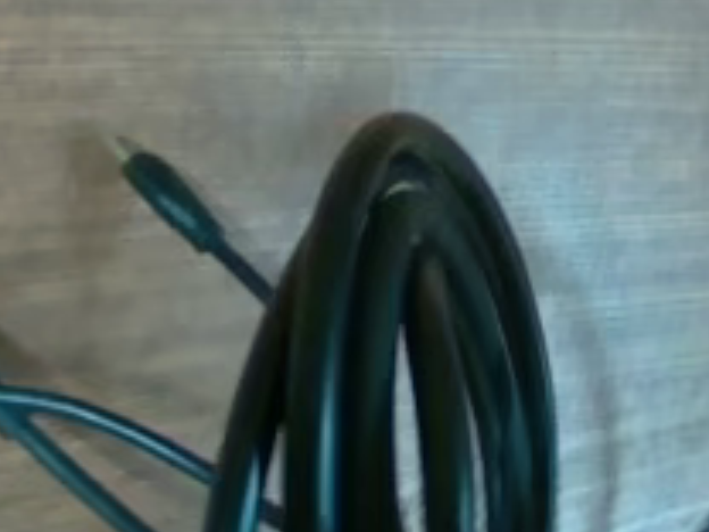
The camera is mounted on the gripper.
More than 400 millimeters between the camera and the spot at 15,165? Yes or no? No
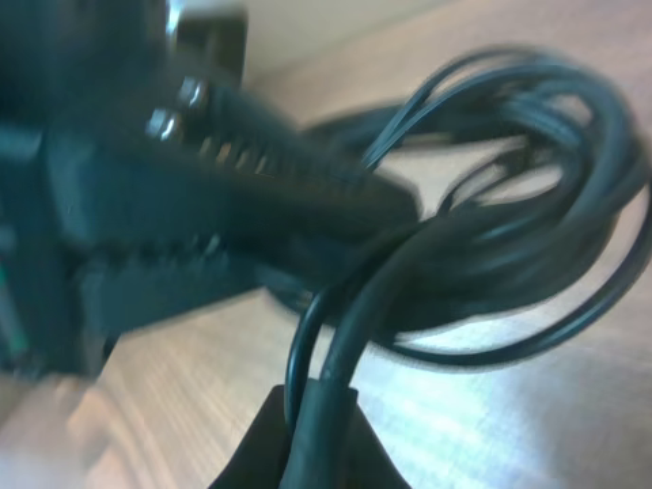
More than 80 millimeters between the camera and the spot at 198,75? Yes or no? Yes
